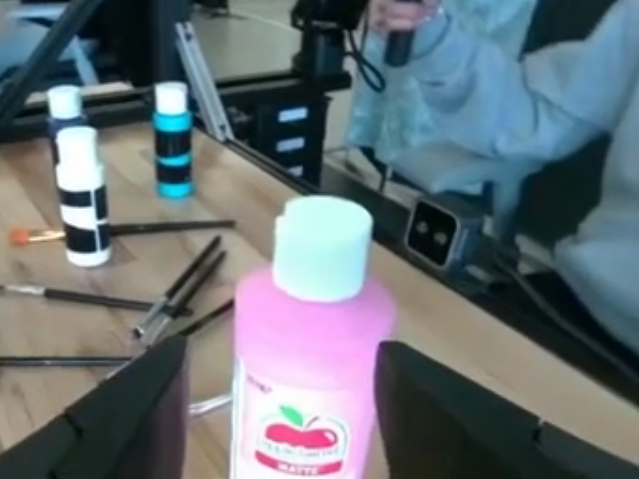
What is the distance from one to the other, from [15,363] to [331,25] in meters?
0.672

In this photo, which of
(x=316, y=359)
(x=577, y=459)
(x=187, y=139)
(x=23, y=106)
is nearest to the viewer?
(x=577, y=459)

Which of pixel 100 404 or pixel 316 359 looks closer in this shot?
pixel 100 404

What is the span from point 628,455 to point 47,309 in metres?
0.354

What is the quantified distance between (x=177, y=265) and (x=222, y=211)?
99 mm

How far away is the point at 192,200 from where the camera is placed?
22.04 inches

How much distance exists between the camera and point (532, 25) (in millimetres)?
2208

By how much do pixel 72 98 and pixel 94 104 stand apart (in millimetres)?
266

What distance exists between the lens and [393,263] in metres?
0.483

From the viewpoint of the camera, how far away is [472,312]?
0.436 metres

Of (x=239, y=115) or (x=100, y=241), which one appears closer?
(x=100, y=241)

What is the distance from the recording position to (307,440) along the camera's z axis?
0.186 metres

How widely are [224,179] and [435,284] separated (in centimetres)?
24.8

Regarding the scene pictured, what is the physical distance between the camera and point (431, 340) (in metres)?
0.402

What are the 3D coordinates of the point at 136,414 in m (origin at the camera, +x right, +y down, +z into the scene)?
(-0.023, 0.022, 0.072)

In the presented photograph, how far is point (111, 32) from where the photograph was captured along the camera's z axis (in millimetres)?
2118

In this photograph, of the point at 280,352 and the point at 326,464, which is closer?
the point at 280,352

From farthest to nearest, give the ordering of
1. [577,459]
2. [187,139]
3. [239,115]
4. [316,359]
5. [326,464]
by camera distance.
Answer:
1. [239,115]
2. [187,139]
3. [326,464]
4. [316,359]
5. [577,459]

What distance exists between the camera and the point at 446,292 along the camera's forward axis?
454 millimetres

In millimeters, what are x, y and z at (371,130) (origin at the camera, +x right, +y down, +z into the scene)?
(211, -469, 2731)

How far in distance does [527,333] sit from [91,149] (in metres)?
0.319

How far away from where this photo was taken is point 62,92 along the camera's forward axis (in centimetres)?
49.1

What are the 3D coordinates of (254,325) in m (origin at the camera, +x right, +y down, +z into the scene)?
(-0.019, 0.025, 0.176)
